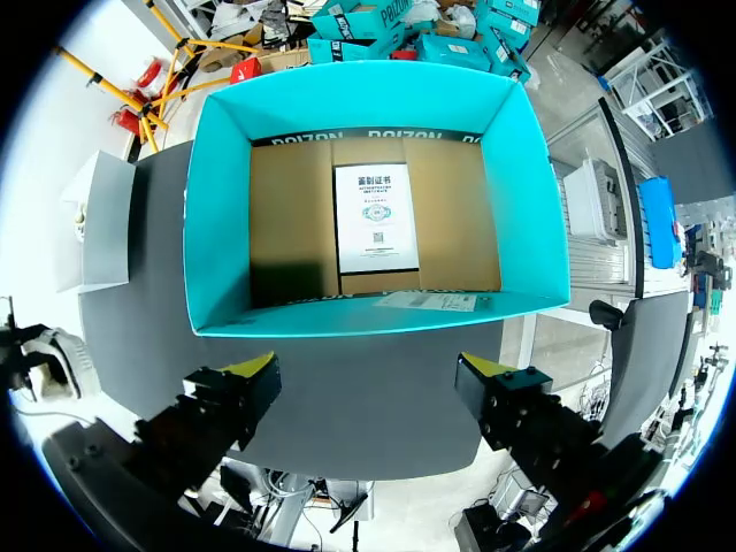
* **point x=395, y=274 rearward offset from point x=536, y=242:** 4.0 in
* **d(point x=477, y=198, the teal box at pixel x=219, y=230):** 14.6 in
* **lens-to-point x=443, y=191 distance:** 13.4 in
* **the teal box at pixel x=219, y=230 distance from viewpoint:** 10.0 in
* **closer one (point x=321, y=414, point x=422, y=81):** point x=422, y=81
